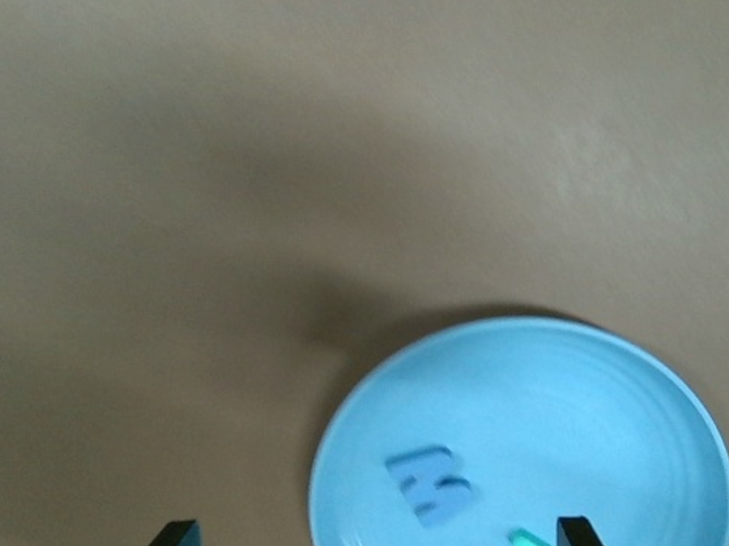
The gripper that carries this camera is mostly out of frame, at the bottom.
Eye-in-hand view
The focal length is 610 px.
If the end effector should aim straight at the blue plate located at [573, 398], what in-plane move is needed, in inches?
3.3 inches right and 0.1 inches up should do it.
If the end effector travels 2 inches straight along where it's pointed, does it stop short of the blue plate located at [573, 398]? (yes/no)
yes
